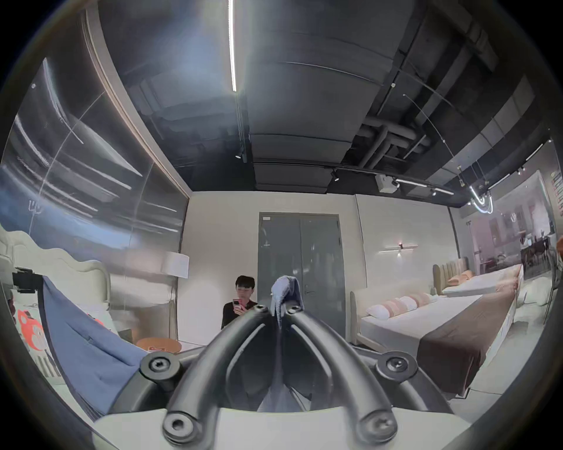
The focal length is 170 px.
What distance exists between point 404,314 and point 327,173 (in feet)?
8.24

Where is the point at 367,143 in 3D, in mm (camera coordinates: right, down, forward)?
(1728, -1662, 2791)

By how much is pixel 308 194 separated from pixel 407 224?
2.36 metres

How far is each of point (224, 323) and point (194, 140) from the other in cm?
325.7

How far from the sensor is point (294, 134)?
5.917 ft

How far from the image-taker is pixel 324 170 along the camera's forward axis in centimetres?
245.8

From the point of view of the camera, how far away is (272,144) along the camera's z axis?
6.482ft

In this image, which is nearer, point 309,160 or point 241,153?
point 241,153

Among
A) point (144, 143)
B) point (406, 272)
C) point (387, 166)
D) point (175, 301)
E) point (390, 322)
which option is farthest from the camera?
point (387, 166)

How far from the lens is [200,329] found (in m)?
2.09

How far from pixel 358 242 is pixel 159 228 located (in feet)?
10.74

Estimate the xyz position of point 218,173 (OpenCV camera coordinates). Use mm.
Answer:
(-1268, -1067, 3117)

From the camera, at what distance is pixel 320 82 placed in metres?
1.12

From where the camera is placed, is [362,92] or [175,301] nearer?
[362,92]

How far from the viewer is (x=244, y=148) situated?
1830mm

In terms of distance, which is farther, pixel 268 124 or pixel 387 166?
pixel 387 166

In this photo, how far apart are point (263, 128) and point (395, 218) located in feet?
10.32

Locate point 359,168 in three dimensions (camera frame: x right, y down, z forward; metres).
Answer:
(1.248, -0.919, 2.372)

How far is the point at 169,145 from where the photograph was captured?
2786mm

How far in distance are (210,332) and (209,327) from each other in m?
0.09

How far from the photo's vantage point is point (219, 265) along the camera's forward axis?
8.243 feet

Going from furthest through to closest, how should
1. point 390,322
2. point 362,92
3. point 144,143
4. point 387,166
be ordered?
point 387,166, point 390,322, point 144,143, point 362,92

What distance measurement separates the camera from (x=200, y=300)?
7.457 feet
